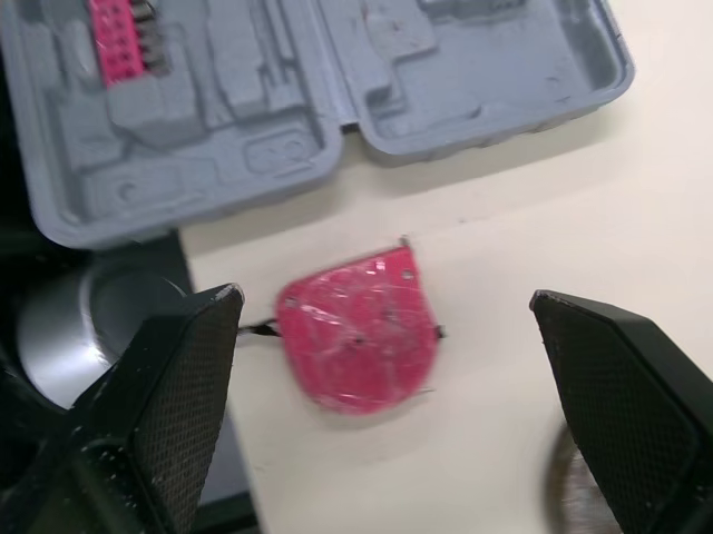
dist the surface at <295, 426> to the surface at <201, 367>	111 millimetres
spatial distance the surface at <520, 100> to the surface at <364, 254>	97 millimetres
closer one (the surface at <201, 367>, the surface at <392, 169>)	The surface at <201, 367>
the surface at <364, 254> range from camera	184 millimetres
camera range to the surface at <295, 426>	175 millimetres
depth at the surface at <77, 169>	175 millimetres
